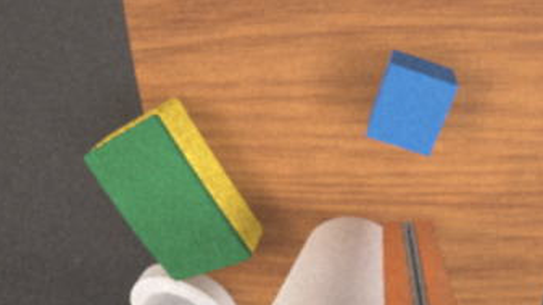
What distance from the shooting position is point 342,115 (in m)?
0.272

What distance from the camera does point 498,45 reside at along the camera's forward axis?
9.02 inches

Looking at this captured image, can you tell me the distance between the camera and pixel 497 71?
0.236 metres

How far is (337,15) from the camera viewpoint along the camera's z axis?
0.246 meters

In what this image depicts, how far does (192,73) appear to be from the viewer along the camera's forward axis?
28.5 cm

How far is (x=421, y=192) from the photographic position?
0.282m
